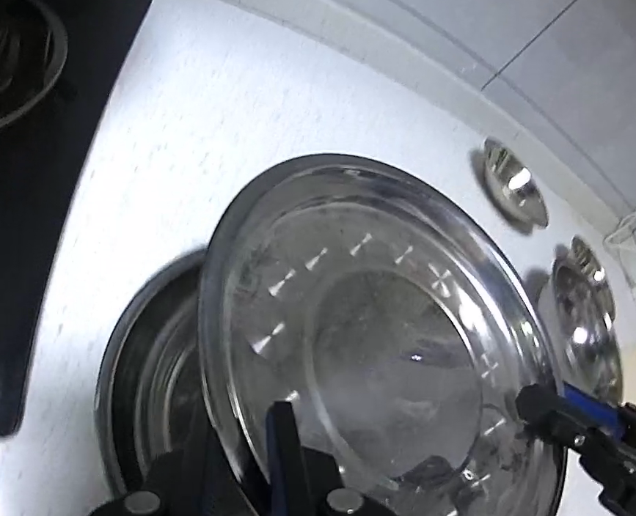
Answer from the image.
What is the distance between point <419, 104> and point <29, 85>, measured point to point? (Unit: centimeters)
43.8 cm
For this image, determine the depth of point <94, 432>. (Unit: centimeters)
17.5 cm
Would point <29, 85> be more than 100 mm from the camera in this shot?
yes
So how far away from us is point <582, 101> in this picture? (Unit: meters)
0.568 m
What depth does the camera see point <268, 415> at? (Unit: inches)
4.5 in
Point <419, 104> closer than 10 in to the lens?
no
